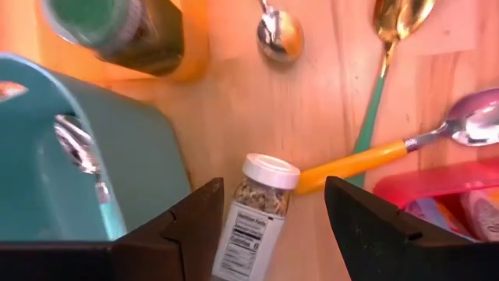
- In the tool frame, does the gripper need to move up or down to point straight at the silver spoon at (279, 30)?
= up
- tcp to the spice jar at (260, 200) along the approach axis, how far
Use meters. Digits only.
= 0.062
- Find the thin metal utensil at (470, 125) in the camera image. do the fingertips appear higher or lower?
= lower
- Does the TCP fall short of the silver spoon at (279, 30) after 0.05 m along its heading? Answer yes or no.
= yes
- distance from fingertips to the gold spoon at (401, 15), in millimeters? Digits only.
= 167
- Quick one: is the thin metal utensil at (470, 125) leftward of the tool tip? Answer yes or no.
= no
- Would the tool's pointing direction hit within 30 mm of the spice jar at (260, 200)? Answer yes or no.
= no
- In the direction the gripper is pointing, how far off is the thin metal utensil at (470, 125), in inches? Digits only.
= 3.3
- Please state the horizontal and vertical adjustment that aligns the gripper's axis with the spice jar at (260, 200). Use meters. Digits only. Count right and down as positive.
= [-0.004, 0.047]
